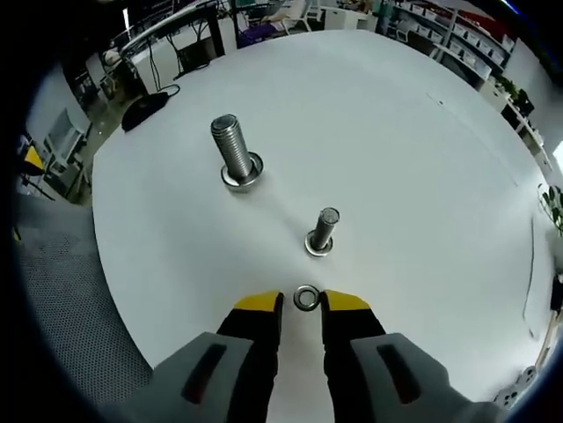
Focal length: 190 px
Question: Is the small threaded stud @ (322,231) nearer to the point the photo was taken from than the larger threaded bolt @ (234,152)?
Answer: yes

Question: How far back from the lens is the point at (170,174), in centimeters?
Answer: 16.9

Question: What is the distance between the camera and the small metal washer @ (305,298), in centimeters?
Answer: 12.1

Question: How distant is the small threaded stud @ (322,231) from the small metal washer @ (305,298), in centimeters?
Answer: 5.9

